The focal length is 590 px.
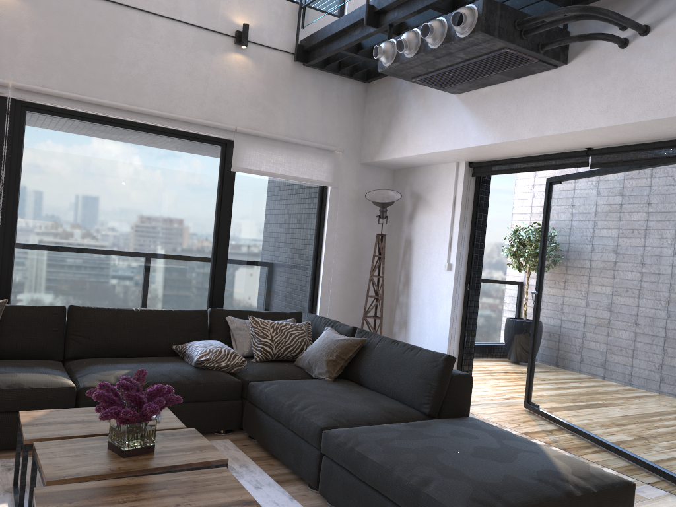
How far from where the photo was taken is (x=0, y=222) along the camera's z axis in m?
4.03

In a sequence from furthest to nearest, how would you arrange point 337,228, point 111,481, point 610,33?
1. point 337,228
2. point 610,33
3. point 111,481

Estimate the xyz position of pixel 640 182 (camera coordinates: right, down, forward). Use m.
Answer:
(2.12, -0.56, 4.11)

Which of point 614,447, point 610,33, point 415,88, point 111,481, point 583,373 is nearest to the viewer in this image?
point 111,481

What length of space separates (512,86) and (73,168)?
317cm

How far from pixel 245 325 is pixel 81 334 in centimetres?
111

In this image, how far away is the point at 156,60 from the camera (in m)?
4.47

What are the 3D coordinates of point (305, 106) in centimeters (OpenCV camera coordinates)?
(-28, -137, 515)

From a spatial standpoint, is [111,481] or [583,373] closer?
[111,481]

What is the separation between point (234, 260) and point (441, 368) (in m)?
2.33

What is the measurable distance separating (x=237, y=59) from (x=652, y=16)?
9.96ft

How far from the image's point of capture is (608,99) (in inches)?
130

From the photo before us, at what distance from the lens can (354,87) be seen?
17.7 feet

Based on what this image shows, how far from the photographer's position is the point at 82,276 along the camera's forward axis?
4376 mm

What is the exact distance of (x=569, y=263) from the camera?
479 cm

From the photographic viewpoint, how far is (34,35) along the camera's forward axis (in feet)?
13.3

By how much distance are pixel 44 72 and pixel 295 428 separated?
3.03 meters

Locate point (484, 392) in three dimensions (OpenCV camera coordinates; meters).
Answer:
(1.44, 1.28, 5.76)

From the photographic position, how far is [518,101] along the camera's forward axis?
12.7ft

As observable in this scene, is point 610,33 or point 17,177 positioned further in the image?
point 17,177

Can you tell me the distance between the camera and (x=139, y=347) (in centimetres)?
399

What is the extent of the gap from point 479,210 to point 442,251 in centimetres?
46

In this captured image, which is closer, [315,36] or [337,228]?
[315,36]
